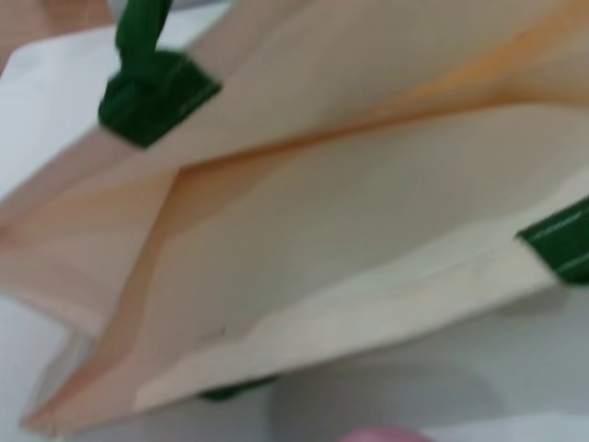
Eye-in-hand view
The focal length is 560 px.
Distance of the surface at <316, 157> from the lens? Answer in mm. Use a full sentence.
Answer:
In camera coordinates, the surface at <316, 157> has a depth of 340 mm.
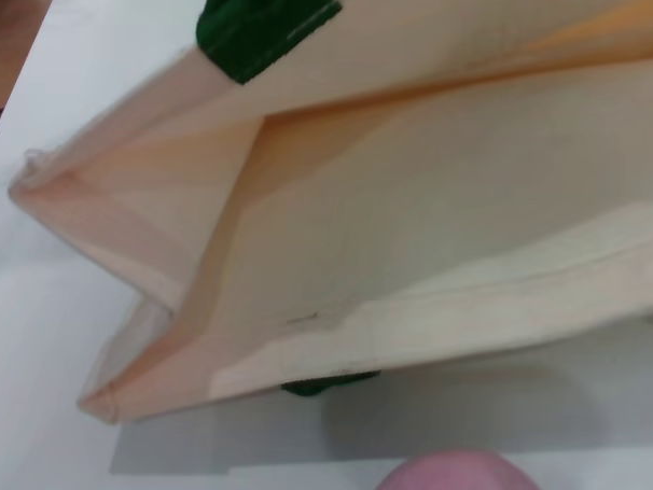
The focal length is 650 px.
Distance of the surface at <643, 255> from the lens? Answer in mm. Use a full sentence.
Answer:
In camera coordinates, the surface at <643, 255> has a depth of 228 mm.
